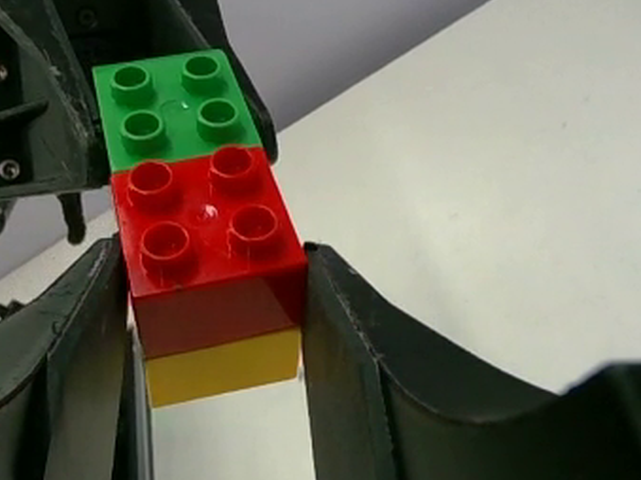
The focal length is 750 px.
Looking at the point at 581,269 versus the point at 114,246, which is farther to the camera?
the point at 581,269

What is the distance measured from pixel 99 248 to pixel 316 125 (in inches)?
23.91

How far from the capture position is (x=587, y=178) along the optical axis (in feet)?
1.771

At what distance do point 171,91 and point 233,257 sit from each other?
5.0cm

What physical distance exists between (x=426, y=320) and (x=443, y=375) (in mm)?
459

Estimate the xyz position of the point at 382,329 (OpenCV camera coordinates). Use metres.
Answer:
(0.008, 0.011, 0.099)

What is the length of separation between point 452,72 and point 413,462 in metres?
0.645

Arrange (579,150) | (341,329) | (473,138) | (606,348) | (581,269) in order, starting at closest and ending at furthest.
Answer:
1. (341,329)
2. (606,348)
3. (581,269)
4. (579,150)
5. (473,138)

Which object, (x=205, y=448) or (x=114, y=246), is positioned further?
(x=205, y=448)

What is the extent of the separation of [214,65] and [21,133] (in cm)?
7.9

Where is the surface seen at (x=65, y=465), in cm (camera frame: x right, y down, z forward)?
(-3.1, 2.7, 9.0)

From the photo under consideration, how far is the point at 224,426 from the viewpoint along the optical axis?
569 millimetres

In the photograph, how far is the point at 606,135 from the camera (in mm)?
553

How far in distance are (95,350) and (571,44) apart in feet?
1.951

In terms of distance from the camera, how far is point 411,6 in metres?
0.738

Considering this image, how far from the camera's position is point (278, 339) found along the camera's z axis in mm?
148

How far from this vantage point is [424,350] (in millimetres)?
92

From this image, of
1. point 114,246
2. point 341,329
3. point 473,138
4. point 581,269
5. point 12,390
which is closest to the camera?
point 12,390

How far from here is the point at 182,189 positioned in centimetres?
14.5

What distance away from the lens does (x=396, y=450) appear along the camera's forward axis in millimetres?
71

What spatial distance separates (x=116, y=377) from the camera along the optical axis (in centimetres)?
12.8

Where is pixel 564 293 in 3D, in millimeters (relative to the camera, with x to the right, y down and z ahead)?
(151, 32, 498)

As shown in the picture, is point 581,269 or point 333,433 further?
point 581,269
